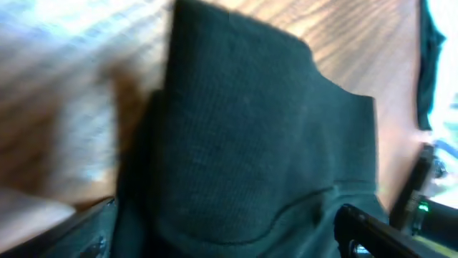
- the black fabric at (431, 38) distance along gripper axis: 27 cm
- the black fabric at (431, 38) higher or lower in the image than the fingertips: higher
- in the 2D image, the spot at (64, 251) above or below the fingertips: below
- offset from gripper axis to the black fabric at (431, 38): right 28 cm, up 5 cm
